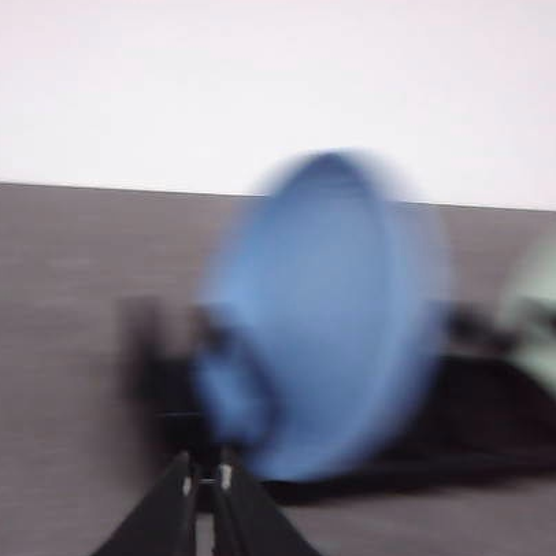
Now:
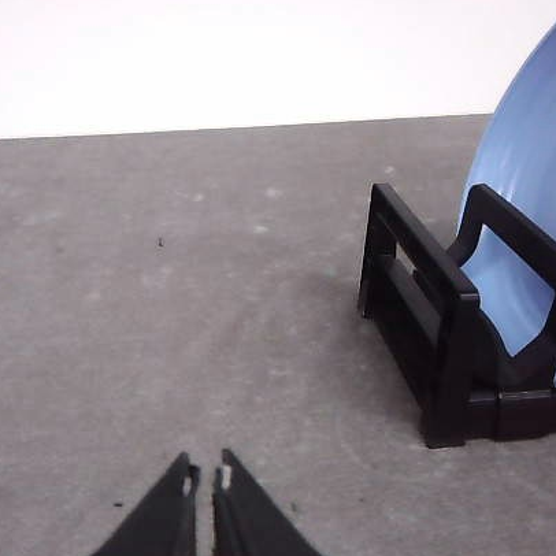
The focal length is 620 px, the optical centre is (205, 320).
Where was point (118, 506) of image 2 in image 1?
out of view
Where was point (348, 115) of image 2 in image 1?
[153, 182]
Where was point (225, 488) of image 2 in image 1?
on the gripper
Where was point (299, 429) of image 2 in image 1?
[53, 506]
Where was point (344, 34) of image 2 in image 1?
[150, 113]
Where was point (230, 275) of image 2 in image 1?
[18, 349]
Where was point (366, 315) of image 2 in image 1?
[129, 395]
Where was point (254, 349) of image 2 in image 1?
[27, 428]
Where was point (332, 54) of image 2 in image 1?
[139, 128]
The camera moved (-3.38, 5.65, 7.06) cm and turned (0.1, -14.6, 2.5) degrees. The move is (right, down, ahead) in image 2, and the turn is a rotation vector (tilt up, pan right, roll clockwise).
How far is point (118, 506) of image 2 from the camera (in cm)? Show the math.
Match in image 1: out of view, so can't triangulate
Estimated depth ≈ 26.2 cm
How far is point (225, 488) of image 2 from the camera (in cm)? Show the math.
Match in image 1: it moves with the camera, so can't triangulate
Estimated depth ≈ 10.8 cm
